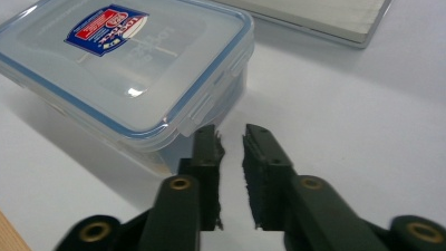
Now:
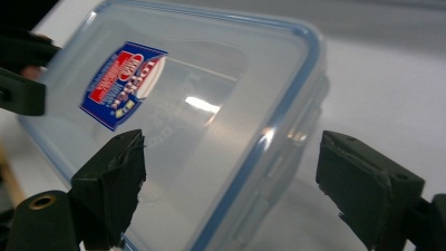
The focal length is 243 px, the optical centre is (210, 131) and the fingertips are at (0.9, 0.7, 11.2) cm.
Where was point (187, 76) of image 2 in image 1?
[164, 28]
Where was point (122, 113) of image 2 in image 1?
[109, 46]
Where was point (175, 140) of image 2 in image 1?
[154, 62]
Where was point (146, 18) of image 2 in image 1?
out of view
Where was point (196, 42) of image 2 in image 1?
[172, 13]
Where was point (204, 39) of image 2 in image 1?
[178, 12]
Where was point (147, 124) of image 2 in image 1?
[131, 53]
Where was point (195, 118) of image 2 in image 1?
[169, 52]
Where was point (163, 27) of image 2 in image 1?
[145, 0]
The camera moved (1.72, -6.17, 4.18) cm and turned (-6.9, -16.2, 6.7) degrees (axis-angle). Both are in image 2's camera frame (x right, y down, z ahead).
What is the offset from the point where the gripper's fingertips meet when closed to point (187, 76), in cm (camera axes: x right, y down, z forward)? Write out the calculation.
In image 1: (164, 28)
Lens distortion: small
Corrected for the turn = (164, 28) rotated by (6.9, 16.2, -6.7) degrees = (219, -4)
Disparity in y = -4 − 76 = -80 px
Pixels from centre = -4 − 131 = -135 px
Depth = (focal length × move down − pixels from centre × move ahead) ÷ disparity = (243 × (-6.17) − (-135) × 4.18) ÷ (-80) = (-1499.31 − (-564.3)) ÷ (-80) = -935.01 ÷ (-80) = 11.7 cm
Right of the camera = (x − centre x) × depth ÷ focal length = (187 − 210) × 11.7 ÷ 243 = -1.1 cm
Down from the camera = (y − centre y) × depth ÷ focal length = (76 − 131) × 11.7 ÷ 243 = -2.6 cm
From the fingertips = (right, down, depth) − fingertips = (-1.1, -2.6, 11.7) − (0.9, 0.7, 11.2) = (-2.0, -3.3, 0.5) cm
If I closed now, would that point be between the fingertips? no
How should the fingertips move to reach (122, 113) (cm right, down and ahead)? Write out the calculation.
In image 1: (109, 46)
Lens distortion: small
Corrected for the turn = (109, 46) rotated by (6.9, 16.2, -6.7) degrees = (170, 28)
Disparity in y = 28 − 113 = -85 px
Pixels from centre = 28 − 131 = -103 px
Depth = (focal length × move down − pixels from centre × move ahead) ÷ disparity = (243 × (-6.17) − (-103) × 4.18) ÷ (-85) = (-1499.31 − (-430.54)) ÷ (-85) = -1068.77 ÷ (-85) = 12.6 cm
Right of the camera = (x − centre x) × depth ÷ focal length = (122 − 210) × 12.6 ÷ 243 = -4.6 cm
Down from the camera = (y − centre y) × depth ÷ focal length = (113 − 131) × 12.6 ÷ 243 = -0.9 cm
From the fingertips = (right, down, depth) − fingertips = (-4.6, -0.9, 12.6) − (0.9, 0.7, 11.2) = (-5.5, -1.6, 1.4) cm
If I closed now, would that point be between the fingertips? no
